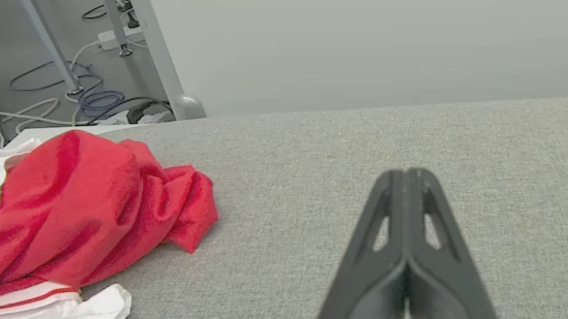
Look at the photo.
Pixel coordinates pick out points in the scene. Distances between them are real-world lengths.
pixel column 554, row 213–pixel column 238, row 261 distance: 20.3 centimetres
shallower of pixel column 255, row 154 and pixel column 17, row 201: Pixel column 17, row 201
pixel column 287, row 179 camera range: 38.9 centimetres
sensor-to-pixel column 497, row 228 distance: 29.7 centimetres
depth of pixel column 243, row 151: 44.1 centimetres
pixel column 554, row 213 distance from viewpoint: 29.6 centimetres
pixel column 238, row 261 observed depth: 33.1 centimetres
